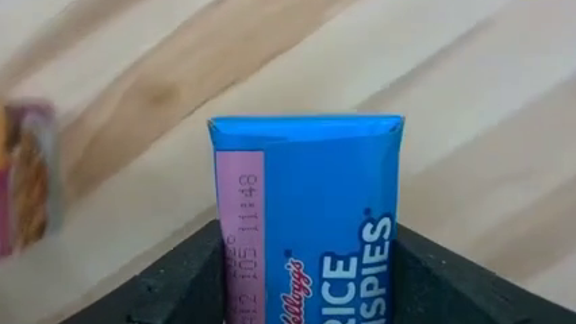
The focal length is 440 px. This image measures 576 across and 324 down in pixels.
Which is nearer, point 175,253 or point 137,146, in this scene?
point 175,253

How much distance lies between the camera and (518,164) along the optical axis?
22.8 cm

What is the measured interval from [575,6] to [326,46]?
0.398ft

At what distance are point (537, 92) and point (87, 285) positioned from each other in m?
0.260

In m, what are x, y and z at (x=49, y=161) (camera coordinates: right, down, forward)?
(-0.128, 0.000, 0.227)

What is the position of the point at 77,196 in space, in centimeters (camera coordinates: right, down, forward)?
(-11.6, 1.9, 23.5)

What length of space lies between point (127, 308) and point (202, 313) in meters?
0.018

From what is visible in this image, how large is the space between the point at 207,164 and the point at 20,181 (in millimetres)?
91

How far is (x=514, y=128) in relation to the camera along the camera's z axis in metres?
0.226

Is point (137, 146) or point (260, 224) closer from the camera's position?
point (260, 224)

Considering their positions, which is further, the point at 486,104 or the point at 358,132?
the point at 486,104

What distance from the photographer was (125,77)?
0.226 meters

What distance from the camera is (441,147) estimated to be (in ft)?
0.747

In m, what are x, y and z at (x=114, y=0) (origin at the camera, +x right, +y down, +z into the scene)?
(-0.091, -0.084, 0.222)

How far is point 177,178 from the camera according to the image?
0.762 feet

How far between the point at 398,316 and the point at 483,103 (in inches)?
6.46

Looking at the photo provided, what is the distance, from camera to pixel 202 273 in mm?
77

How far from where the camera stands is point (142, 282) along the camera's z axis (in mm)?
70

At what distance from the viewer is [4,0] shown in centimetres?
22.3

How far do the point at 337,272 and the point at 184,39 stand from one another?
173 mm

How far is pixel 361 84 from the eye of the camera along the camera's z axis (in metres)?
0.225
